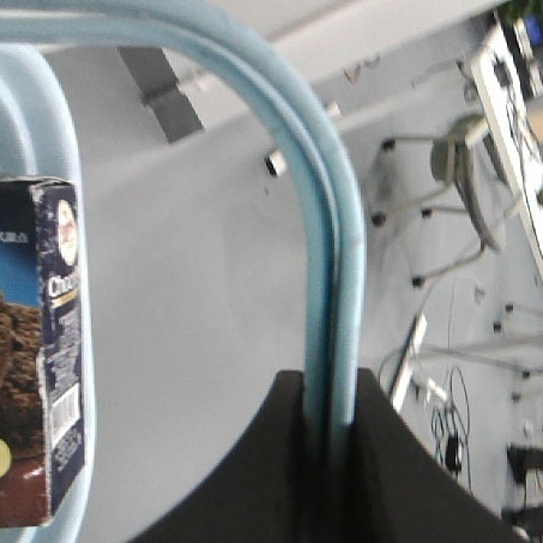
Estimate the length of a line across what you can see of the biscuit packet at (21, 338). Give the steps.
True size ≈ 12.4 cm
Edge pixels: (21, 179), (21, 525)
Apparent size = 525 - 179 = 346 px
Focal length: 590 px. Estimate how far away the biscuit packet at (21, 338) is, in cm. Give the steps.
Distance from the camera = focal length × true size / apparent size = 590 × 12.4 / 346 = 21.1 cm
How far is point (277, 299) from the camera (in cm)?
171.8
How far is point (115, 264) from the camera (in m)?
1.25
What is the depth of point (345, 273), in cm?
9.6
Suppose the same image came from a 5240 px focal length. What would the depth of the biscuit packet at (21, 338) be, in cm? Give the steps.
Distance from the camera = focal length × true size / apparent size = 5240 × 12.4 / 346 = 187.8 cm
